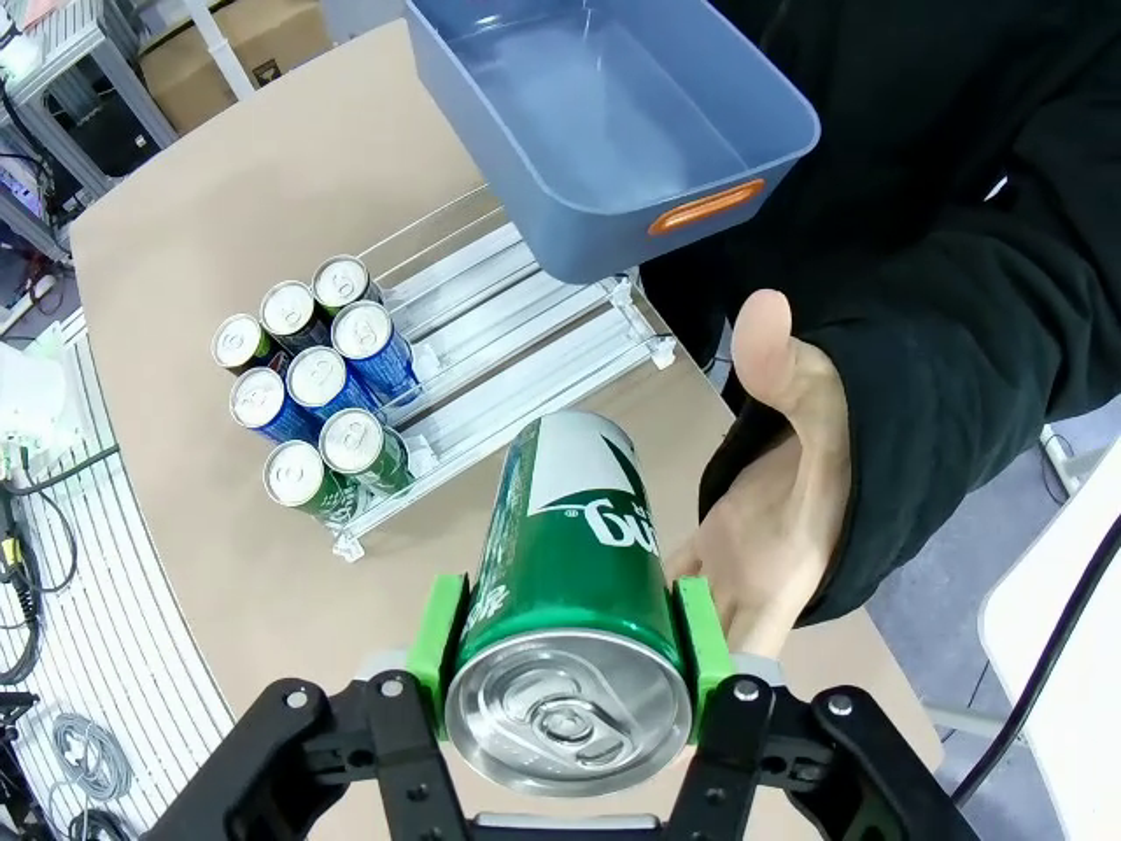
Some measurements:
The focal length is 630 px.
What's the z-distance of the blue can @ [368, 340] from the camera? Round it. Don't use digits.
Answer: Forty-nine centimetres.
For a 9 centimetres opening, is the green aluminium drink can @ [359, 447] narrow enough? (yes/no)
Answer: Yes.
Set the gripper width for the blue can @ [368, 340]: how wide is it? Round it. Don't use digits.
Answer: Five centimetres.
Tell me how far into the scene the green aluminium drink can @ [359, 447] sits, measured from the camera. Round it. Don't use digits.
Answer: Forty-seven centimetres.
